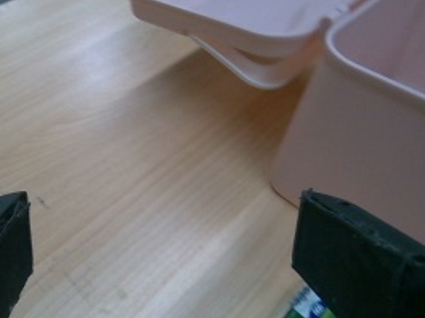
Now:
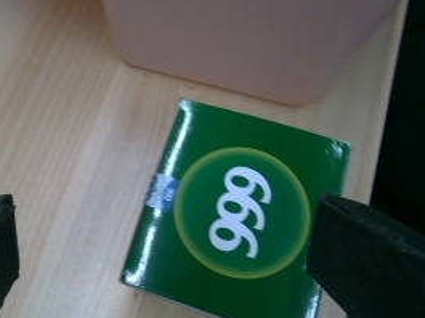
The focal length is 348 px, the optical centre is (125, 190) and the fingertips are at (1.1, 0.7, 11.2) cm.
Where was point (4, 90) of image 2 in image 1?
[163, 165]
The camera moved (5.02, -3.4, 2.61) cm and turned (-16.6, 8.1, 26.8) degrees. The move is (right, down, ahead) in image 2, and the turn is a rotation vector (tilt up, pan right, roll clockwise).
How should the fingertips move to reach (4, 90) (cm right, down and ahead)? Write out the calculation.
In image 1: (163, 165)
Lens distortion: small
Without the rotation = (163, 165) rotated by (16.6, -8.1, -26.8) degrees = (75, 58)
Shift in x = 75 - 4 = 71 px
Pixels from centre = 75 - 125 = -50 px
Depth = (focal length · move right - pixels from centre · move ahead) / shift = (348 · 5.02 - (-50) · 2.61) / 71 = (1746.96 - (-130.5)) / 71 = 1877.46 / 71 = 26.4 cm
Right of the camera = (x - centre x) · depth / focal length = (4 - 125) · 26.4 / 348 = -9.2 cm
Down from the camera = (y - centre y) · depth / focal length = (90 - 190) · 26.4 / 348 = -7.6 cm
Offset = (right, down, depth) - fingertips = (-9.2, -7.6, 26.4) - (1.1, 0.7, 11.2) = (-10.3, -8.3, 15.2) cm
Between the fingers? no
